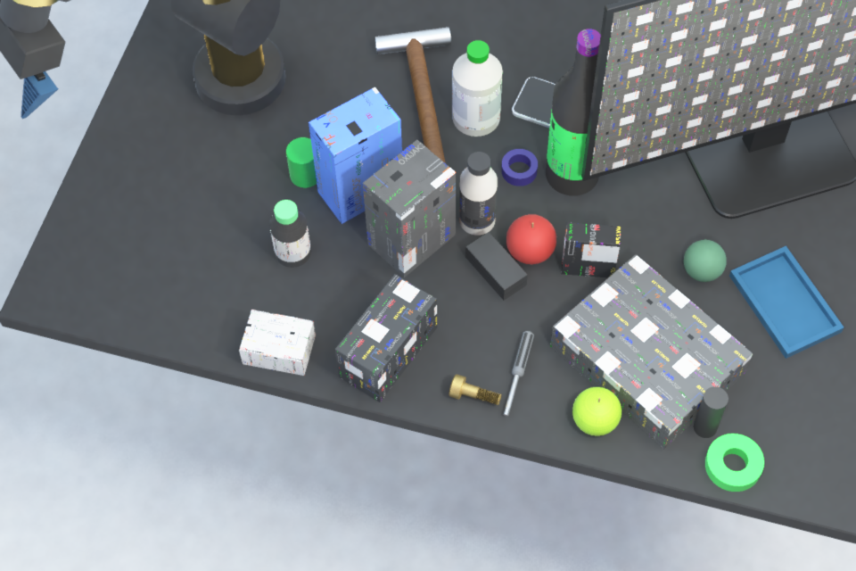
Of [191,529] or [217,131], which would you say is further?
[191,529]

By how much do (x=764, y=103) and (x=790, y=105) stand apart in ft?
0.163

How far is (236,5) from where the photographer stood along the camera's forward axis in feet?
6.635

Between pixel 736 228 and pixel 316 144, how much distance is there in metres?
0.590

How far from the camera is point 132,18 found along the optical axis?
321.5 cm

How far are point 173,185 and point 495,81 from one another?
1.564 feet

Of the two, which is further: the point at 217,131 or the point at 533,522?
the point at 533,522

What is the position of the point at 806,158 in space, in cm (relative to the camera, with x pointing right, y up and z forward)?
(53.5, 17.9, 214.0)

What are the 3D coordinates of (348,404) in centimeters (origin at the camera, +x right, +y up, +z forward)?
(-10.4, -15.5, 197.1)

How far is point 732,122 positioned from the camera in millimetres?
2040

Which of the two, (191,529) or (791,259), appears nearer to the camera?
(791,259)

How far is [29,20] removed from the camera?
1.645 meters

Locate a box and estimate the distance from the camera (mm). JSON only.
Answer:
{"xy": [386, 337], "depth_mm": 1927}

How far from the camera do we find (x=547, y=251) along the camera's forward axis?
6.668ft

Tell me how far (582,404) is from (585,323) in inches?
4.41

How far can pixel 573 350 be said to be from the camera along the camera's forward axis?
6.414 feet

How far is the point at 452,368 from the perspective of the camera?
199.5 centimetres

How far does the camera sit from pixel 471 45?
2.062 meters
